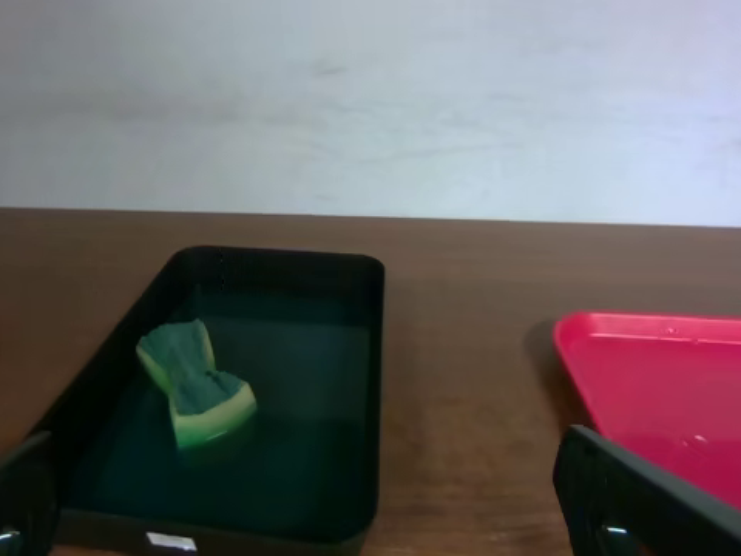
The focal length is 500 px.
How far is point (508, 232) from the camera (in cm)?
58.1
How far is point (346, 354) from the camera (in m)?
0.388
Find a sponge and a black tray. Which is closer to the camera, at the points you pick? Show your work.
Sponge: pixel (210, 399), depth: about 30.6 cm
Black tray: pixel (286, 303), depth: about 44.9 cm
Comparison: 30.6 < 44.9
Closer to the camera: sponge
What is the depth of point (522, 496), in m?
0.280
